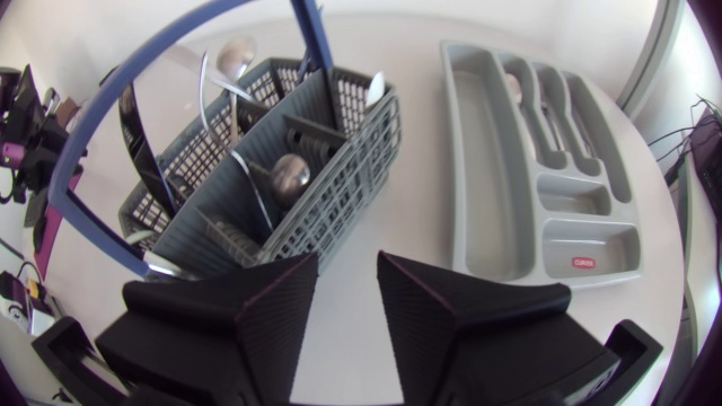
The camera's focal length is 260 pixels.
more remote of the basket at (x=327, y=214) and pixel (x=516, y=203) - pixel (x=516, y=203)
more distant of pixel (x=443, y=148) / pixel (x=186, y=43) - pixel (x=186, y=43)
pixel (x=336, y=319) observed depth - 212 millimeters
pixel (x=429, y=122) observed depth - 322 millimeters
